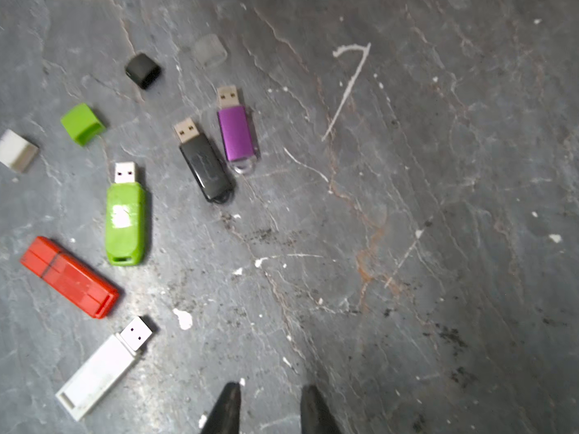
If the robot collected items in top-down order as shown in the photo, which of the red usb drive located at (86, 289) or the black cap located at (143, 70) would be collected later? The red usb drive.
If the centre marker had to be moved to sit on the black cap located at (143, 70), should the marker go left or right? Left.
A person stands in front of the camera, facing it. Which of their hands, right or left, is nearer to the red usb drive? Right.
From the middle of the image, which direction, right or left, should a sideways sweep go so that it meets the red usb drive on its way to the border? Left.
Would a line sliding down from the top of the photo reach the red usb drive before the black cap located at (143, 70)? No.
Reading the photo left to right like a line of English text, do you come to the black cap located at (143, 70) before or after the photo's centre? Before.
